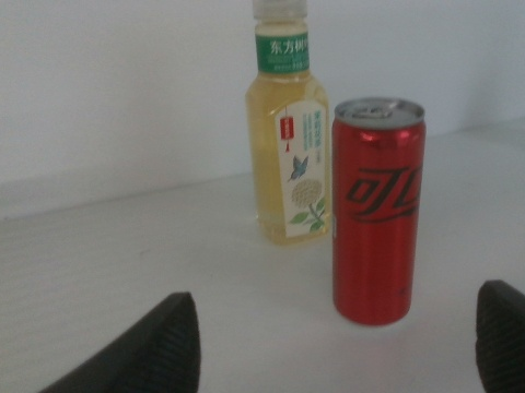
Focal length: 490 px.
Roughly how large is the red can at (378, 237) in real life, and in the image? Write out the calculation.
Physical size ~ 14.9 cm
Edges: (378, 98), (378, 324)
Size in the image = 324 - 98 = 226 px
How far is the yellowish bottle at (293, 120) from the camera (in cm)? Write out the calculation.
Physical size ~ 6.2 cm
Edges: (248, 123), (327, 119)
Size in the image = sqrt((327 - 248)**2 + (123 - 119)**2) = 79 px
Distance = focal length * physical size / size in the image = 490 * 6.2 / 79 = 38.5 cm
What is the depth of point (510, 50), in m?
0.667
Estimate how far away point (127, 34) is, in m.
0.477
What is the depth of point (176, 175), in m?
0.552
